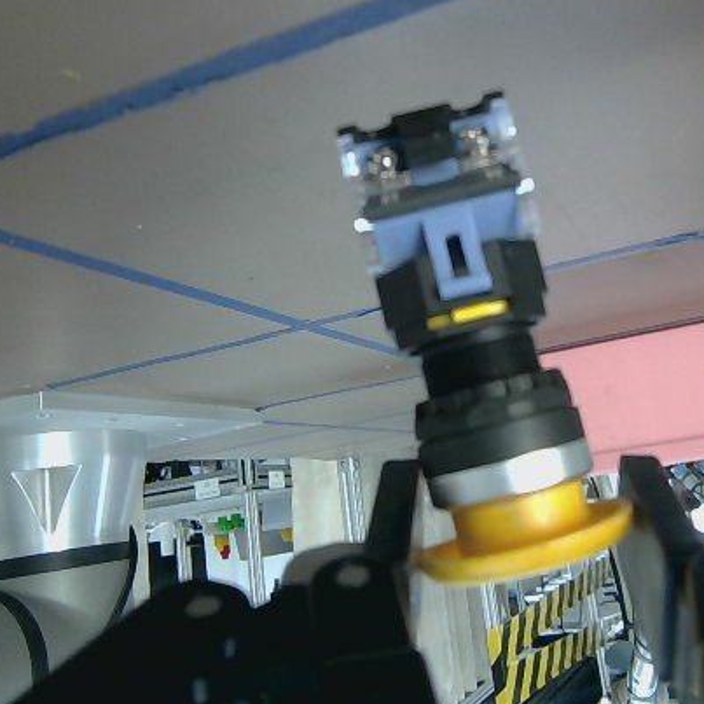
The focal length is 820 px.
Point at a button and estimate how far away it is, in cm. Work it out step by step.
Pixel: (458, 346)
Edges: (427, 107), (531, 576)
Apparent size = √((531 - 427)² + (576 - 107)²) = 480 px
Actual size ≈ 7.4 cm
Depth = focal length × actual size / apparent size = 820 × 7.4 / 480 = 12.6 cm
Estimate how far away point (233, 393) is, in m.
0.630
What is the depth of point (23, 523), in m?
0.585
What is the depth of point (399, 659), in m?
0.084
